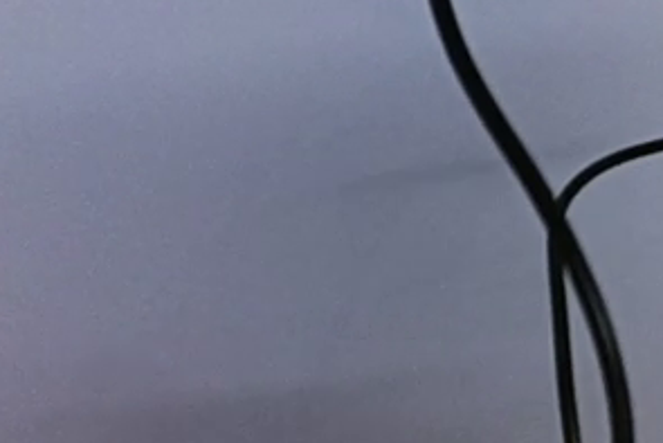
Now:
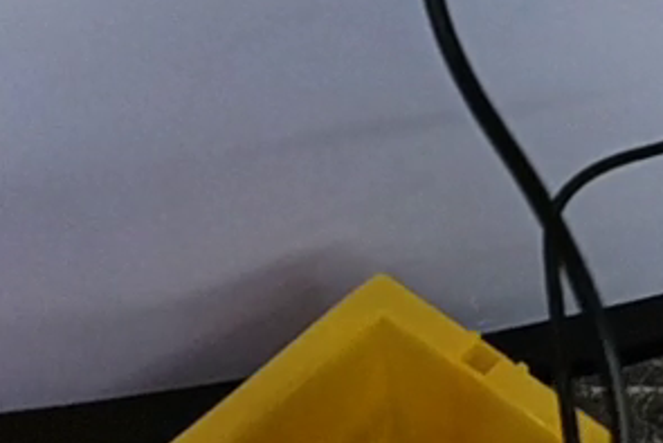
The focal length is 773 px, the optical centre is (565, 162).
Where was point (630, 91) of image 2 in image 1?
out of view
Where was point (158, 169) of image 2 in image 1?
out of view
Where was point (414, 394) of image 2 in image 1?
out of view
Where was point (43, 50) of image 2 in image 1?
out of view
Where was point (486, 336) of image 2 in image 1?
out of view
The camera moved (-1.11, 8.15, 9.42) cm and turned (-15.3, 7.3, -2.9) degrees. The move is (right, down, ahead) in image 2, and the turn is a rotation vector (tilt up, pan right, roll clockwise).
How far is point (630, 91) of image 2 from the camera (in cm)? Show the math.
In image 1: out of view, so can't triangulate
Depth by eye ≈ 23.0 cm
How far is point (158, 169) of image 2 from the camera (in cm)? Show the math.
In image 1: out of view, so can't triangulate
Depth by eye ≈ 18.4 cm
